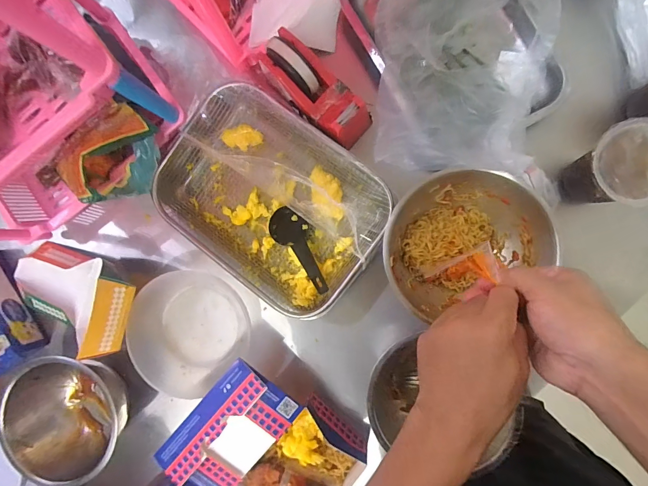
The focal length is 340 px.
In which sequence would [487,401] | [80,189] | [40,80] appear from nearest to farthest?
[487,401], [40,80], [80,189]

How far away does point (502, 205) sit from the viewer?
43.5cm

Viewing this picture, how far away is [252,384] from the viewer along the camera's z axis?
42.1 cm

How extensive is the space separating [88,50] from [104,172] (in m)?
0.20

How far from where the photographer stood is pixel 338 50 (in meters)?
0.51

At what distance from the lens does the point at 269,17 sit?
0.50 meters

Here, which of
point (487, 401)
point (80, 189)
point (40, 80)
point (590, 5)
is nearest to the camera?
point (487, 401)

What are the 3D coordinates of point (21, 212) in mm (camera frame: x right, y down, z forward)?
(-459, -46, 518)

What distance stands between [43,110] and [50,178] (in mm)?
186

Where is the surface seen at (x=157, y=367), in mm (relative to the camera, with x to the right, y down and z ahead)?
(-243, 182, 499)

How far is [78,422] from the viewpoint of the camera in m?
0.53

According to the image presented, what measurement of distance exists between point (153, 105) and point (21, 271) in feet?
1.14

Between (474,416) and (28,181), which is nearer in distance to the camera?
(474,416)

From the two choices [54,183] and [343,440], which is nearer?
[343,440]

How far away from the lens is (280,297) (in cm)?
45.7

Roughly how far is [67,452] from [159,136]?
1.561 ft

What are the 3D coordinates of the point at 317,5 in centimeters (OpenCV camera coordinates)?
(-0.8, -31.8, 45.7)

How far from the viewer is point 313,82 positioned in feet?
1.41

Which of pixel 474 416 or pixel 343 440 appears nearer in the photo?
pixel 474 416

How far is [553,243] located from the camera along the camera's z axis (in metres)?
0.39

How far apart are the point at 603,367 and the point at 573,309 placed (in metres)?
0.04

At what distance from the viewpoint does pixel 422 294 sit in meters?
0.46

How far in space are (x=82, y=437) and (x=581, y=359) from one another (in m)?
0.65
